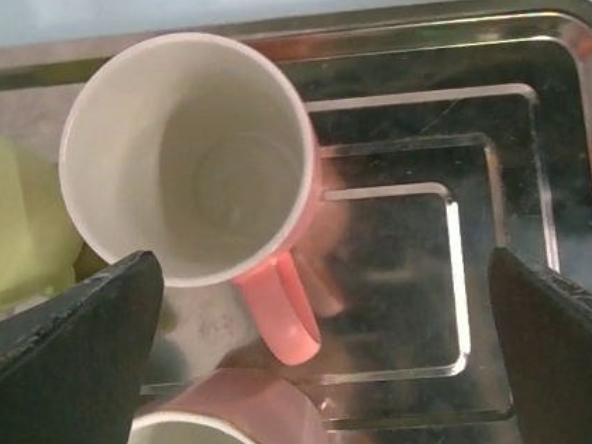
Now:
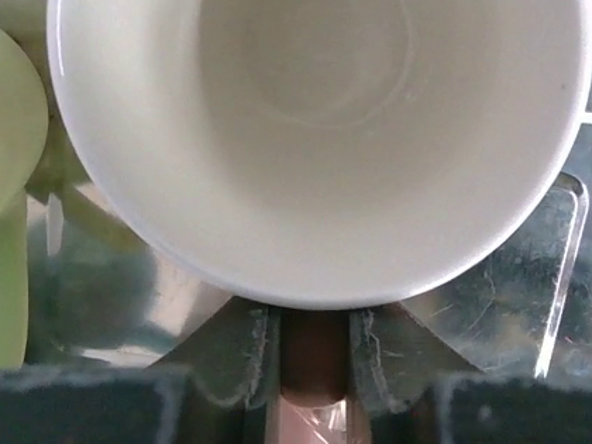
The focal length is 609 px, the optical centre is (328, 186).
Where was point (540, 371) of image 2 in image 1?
[464, 333]
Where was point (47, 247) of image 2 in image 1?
hidden
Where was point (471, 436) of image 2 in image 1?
on the gripper
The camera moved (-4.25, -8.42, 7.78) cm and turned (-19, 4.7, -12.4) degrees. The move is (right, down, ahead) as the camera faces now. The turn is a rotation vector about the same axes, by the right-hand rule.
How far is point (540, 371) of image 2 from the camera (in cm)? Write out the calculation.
In image 1: (464, 333)
Lens distortion: small
Corrected for the turn = (464, 333) rotated by (19, -4.7, 12.4) degrees = (397, 148)
Disparity in y = 148 - 371 = -223 px
Pixels from centre = 148 - 186 = -38 px
Depth = (focal length × move down - pixels from centre × move ahead) / disparity = (609 × (-8.42) - (-38) × 7.78) / (-223) = (-5127.78 - (-295.64)) / (-223) = -4832.14 / (-223) = 21.7 cm
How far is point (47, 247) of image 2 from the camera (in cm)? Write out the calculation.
In image 1: hidden, so can't triangulate
Depth by eye ≈ 20.8 cm
